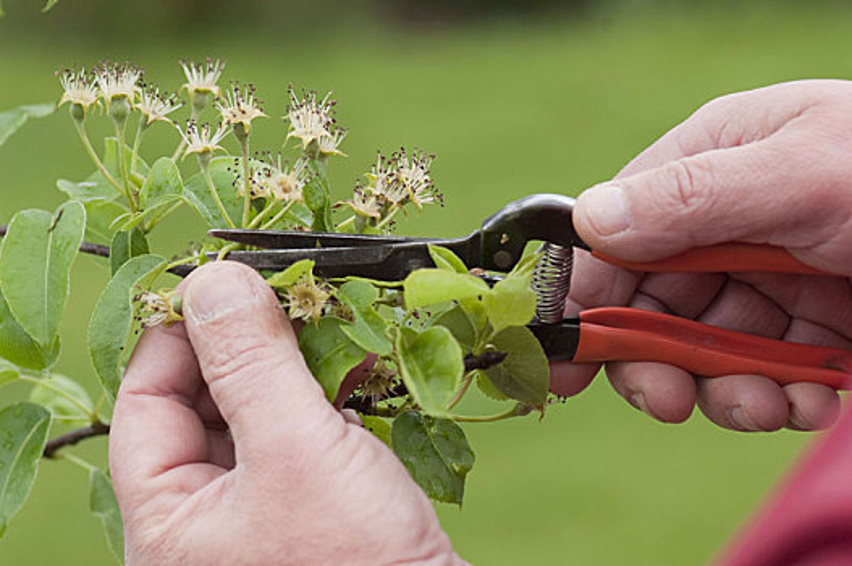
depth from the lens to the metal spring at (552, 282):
51.2 centimetres
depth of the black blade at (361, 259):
48.3 centimetres
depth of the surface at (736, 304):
59.6 centimetres
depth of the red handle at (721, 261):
52.4 centimetres
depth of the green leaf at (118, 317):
46.6 centimetres
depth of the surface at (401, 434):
48.3 centimetres
